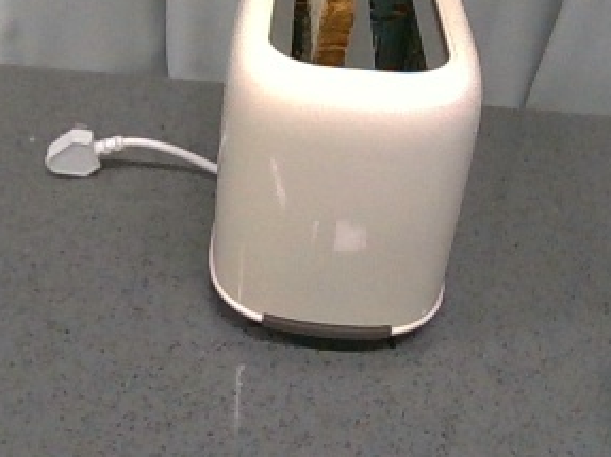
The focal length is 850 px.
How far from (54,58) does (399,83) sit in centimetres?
42.1

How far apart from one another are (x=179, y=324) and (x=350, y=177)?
0.471ft

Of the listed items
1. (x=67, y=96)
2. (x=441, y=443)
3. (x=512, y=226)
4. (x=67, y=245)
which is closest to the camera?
(x=441, y=443)

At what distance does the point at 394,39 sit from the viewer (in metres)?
0.525

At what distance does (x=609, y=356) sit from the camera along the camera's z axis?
0.504 meters

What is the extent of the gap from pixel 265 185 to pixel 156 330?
0.117 m

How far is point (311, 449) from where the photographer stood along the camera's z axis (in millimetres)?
430

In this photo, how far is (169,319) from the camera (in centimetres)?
49.1

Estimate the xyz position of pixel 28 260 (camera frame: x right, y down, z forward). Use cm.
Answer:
(-17.2, 2.0, 51.9)

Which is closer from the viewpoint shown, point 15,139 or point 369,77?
point 369,77

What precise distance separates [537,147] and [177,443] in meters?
0.398

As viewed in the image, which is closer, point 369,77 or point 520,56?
point 369,77

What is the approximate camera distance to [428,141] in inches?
15.98

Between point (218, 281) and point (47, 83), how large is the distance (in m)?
0.308

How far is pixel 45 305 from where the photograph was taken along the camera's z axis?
488mm

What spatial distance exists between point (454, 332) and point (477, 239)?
0.314 ft

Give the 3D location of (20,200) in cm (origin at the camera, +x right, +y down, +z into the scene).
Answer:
(-19.4, -1.9, 56.5)

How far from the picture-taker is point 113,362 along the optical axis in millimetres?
460

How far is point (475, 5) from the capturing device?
2.207ft

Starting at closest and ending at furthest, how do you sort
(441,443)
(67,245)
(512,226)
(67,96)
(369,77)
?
(369,77), (441,443), (67,245), (512,226), (67,96)

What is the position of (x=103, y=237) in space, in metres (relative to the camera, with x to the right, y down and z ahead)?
(-0.130, 0.005, 0.542)

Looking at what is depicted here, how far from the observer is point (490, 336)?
506 mm

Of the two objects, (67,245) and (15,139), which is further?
(15,139)
